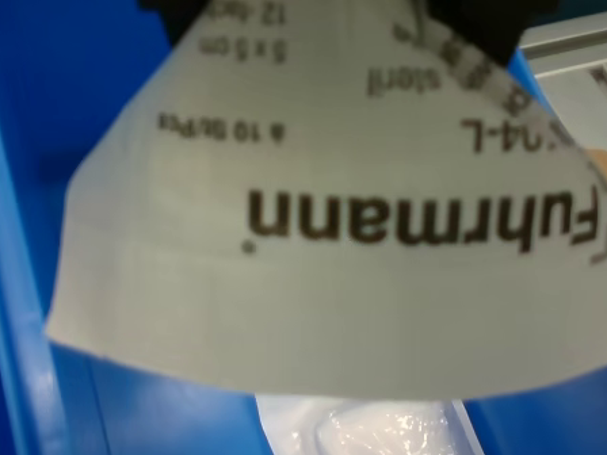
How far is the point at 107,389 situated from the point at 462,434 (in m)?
0.127

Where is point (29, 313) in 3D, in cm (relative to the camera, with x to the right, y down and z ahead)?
(-6.3, 2.0, 19.5)

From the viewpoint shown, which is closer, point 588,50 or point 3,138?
point 3,138

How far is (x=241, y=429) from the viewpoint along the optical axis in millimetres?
300

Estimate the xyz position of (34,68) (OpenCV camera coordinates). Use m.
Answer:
(-0.093, -0.055, 0.290)

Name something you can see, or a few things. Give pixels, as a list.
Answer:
- white printed cotton packet [354, 237]

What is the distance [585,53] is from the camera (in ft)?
1.439

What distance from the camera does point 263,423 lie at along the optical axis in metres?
0.296

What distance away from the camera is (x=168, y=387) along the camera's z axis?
30.7 cm

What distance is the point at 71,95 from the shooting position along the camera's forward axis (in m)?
0.310

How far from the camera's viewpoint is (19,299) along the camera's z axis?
0.195 m

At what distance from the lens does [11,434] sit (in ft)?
0.611

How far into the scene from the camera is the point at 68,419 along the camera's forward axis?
191 millimetres

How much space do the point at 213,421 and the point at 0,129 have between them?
13.4 centimetres

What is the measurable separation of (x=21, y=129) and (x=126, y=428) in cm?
11.2

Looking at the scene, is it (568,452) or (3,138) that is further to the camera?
(568,452)

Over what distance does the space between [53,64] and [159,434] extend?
0.135 metres
